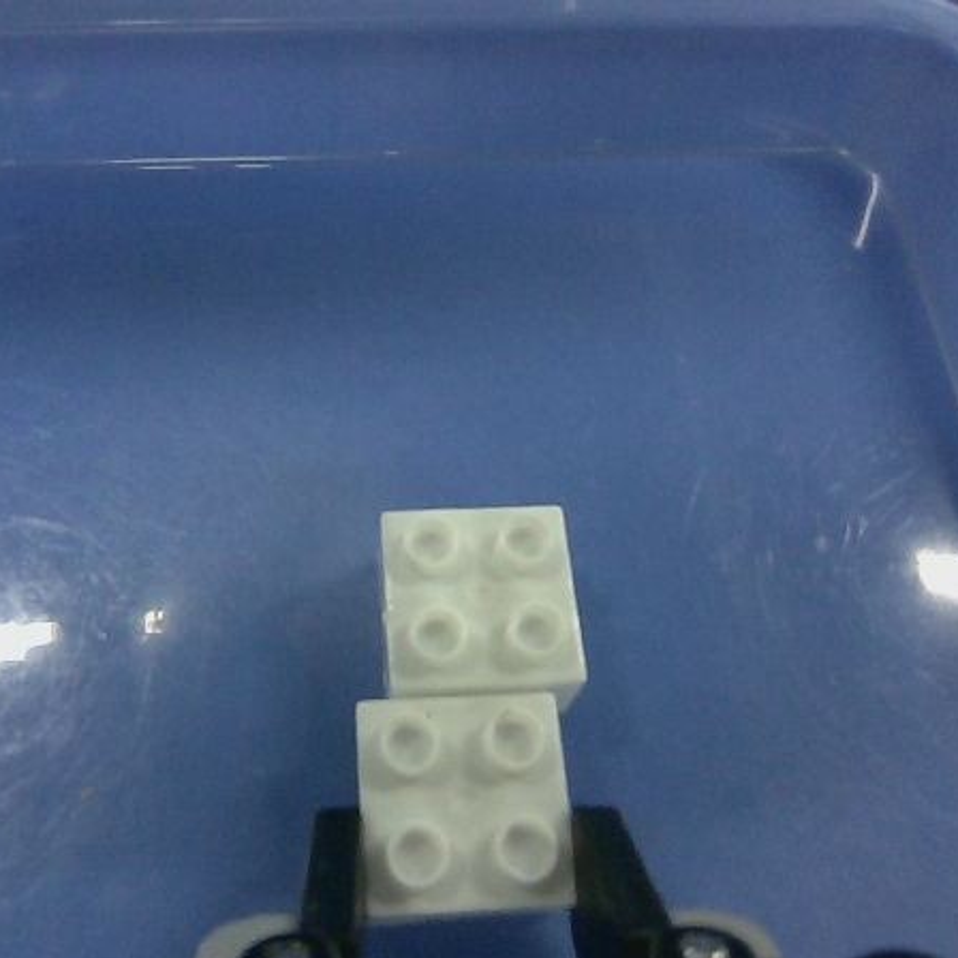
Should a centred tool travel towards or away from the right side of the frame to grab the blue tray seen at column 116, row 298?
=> away from
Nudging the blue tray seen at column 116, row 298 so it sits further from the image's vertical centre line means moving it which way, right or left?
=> left
